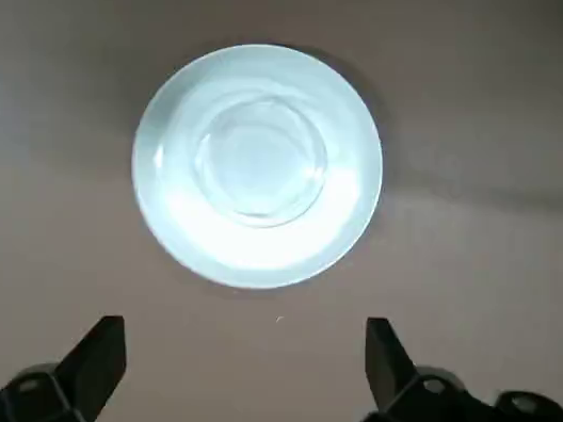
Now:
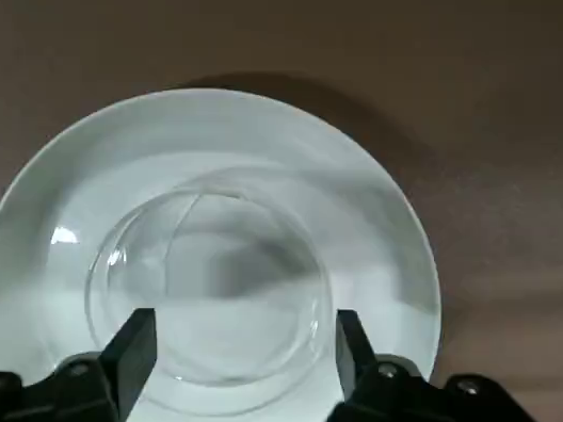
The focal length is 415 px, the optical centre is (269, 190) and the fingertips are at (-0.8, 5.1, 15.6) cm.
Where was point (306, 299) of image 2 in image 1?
[312, 167]
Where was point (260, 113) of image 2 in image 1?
[305, 64]
